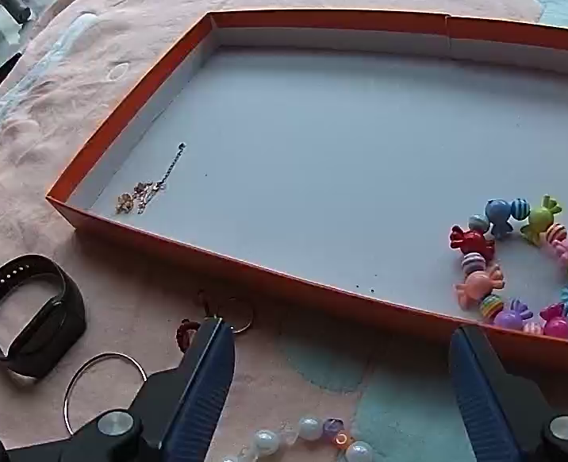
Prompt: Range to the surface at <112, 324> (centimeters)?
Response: The surface at <112, 324> sits about 23.2 centimeters away.

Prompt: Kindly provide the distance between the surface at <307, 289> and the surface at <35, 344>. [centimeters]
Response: Straight line: 14.1 centimeters.

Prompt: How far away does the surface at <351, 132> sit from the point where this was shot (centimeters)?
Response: Close to 26.3 centimeters.

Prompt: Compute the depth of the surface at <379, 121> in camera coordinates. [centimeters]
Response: The camera is 26.2 centimeters from the surface at <379, 121>.

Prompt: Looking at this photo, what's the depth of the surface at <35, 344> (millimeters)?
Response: Its depth is about 215 millimeters.

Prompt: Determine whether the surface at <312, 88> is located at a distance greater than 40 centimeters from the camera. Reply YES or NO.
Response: NO

